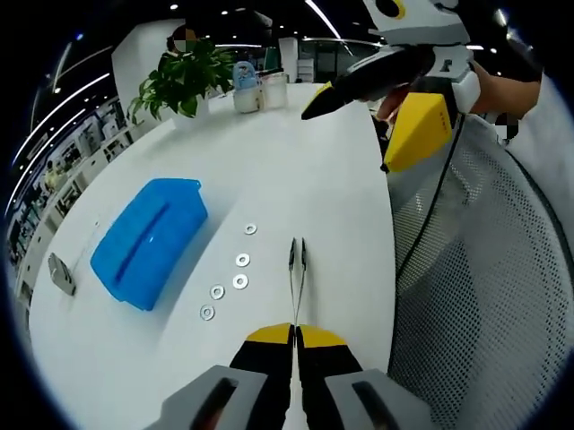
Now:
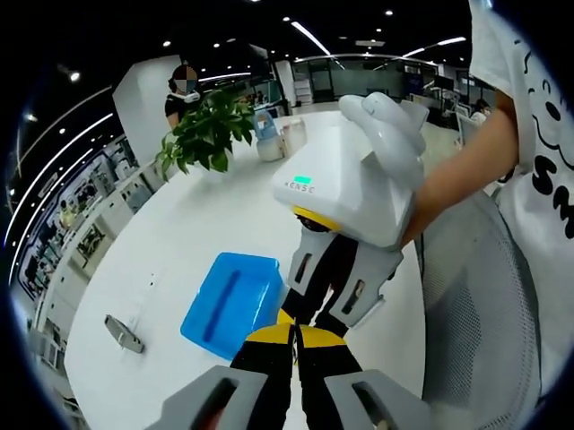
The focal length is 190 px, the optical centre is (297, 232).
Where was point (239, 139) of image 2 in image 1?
[215, 86]
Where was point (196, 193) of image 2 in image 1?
[166, 141]
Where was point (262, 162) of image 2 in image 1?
[236, 114]
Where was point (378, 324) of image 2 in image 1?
[320, 288]
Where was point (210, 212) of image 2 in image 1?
[169, 155]
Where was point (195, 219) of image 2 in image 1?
[154, 161]
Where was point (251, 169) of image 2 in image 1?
[224, 119]
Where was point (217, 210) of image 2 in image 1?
[176, 153]
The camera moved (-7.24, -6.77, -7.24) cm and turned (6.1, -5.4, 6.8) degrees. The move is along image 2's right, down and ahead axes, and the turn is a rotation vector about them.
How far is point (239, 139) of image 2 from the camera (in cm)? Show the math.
Same point in image 1: (215, 86)
Lens distortion: too large to triangulate
Depth ~ 56.6 cm
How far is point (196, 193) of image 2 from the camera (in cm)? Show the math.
Same point in image 1: (166, 141)
Lens distortion: too large to triangulate
Depth ~ 65.3 cm
